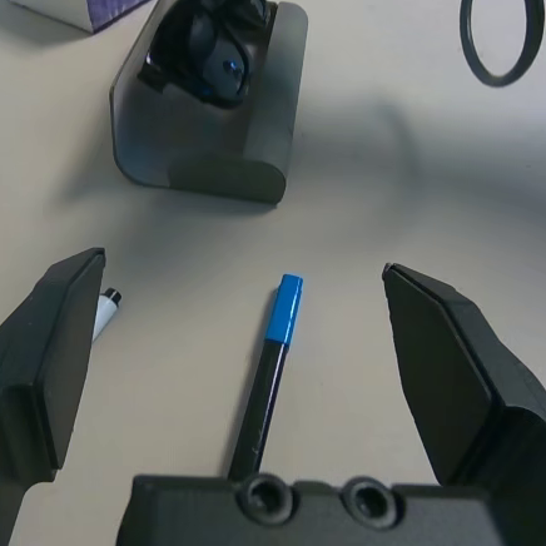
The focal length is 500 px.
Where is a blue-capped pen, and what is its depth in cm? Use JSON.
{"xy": [251, 440], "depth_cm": 17.6}
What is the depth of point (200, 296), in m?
0.220
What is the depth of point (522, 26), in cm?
35.7
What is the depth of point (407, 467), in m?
0.173
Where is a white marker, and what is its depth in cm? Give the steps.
Pixel: (109, 298)
Edge pixels: (101, 332), (112, 289)
Size in the image = √((112 - 101)² + (332 - 289)²) = 44 px
Physical size ≈ 1.9 cm
Depth = focal length · physical size / size in the image = 500 · 1.9 / 44 = 21.6 cm
